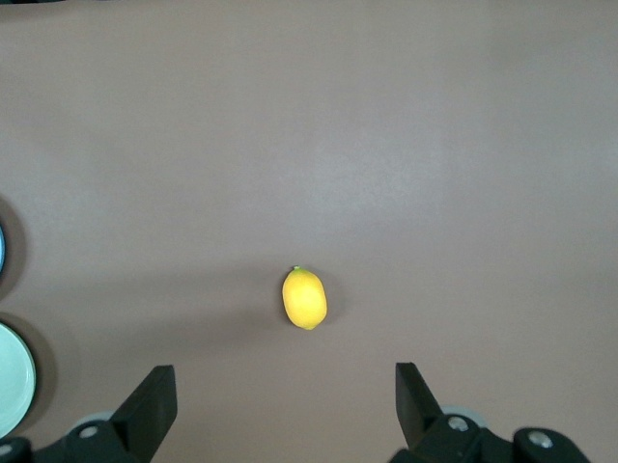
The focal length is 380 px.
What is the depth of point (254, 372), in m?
0.579
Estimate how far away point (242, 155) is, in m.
0.564
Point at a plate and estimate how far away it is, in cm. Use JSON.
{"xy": [17, 373], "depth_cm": 54.2}
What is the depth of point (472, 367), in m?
0.591
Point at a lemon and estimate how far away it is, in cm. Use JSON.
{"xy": [303, 289], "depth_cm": 52.6}
